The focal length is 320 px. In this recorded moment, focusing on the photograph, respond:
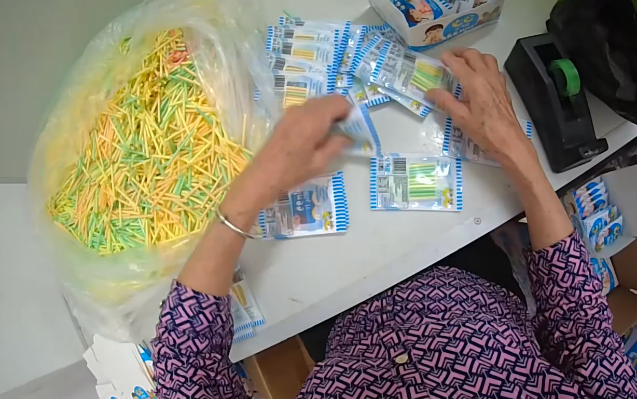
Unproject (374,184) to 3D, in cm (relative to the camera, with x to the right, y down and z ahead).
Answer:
(6.4, -1.8, 36.6)

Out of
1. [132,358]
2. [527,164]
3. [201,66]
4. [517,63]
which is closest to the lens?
[527,164]

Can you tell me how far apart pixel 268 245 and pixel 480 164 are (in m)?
0.277

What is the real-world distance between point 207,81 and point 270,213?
0.647ft

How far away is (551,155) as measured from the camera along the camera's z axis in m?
0.295

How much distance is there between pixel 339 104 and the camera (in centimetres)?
29.6

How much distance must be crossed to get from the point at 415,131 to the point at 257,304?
29.8 cm

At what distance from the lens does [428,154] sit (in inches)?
13.67

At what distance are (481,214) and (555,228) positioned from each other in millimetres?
94

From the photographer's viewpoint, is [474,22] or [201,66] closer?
[474,22]

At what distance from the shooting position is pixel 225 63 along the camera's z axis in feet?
1.222

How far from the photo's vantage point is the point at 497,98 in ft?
0.870

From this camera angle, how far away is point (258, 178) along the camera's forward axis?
283 millimetres

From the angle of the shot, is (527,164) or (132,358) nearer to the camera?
(527,164)

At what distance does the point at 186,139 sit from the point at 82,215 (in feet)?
0.731

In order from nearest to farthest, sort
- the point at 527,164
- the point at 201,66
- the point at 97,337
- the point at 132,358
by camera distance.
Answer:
the point at 527,164 < the point at 201,66 < the point at 132,358 < the point at 97,337

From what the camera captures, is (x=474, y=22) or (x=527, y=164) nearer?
(x=527, y=164)

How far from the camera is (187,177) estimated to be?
40.6cm

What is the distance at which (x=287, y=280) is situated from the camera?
393 mm

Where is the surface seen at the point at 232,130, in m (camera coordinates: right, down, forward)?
(-0.113, -0.093, 0.405)

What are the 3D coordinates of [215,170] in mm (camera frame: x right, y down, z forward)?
(-140, -42, 421)

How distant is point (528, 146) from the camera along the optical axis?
261 mm

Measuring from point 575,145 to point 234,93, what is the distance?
411 mm
